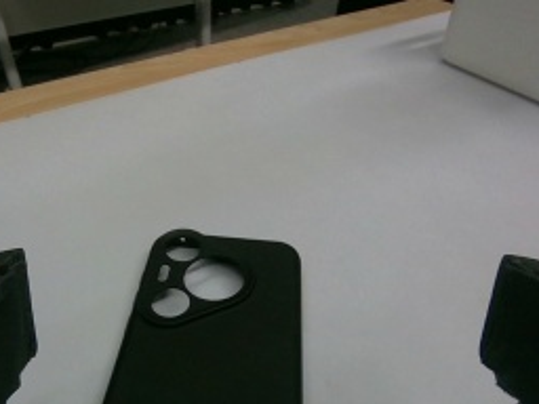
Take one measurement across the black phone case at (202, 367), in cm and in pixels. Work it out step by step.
True span ~ 7.6 cm
Endpoints: (114, 367), (300, 367)
Span in pixels = 300 - 114 = 186 px
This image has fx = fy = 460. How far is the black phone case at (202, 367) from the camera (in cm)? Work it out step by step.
Distance from the camera = focal length * true span / span in pixels = 460 * 7.6 / 186 = 18.8 cm
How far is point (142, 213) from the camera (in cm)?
27.2
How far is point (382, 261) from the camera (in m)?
0.246
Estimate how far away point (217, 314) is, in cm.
20.6
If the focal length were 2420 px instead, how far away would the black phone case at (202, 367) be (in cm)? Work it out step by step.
Distance from the camera = focal length * true span / span in pixels = 2420 * 7.6 / 186 = 98.9 cm
